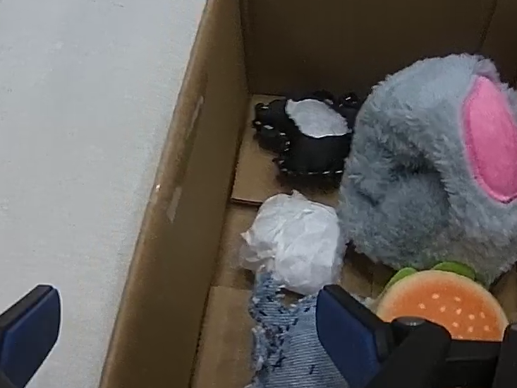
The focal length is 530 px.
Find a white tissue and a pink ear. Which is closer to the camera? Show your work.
White tissue: pixel (295, 241), depth ≈ 18.4 cm
Pink ear: pixel (499, 161), depth ≈ 14.5 cm
Comparison: 14.5 < 18.4
Answer: pink ear
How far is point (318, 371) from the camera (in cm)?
16.0
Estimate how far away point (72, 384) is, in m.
0.20
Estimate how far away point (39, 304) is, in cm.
11.6
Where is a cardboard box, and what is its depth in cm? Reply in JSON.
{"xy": [291, 18], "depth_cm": 21.6}
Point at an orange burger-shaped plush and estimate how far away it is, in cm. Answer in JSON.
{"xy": [443, 295], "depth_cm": 14.9}
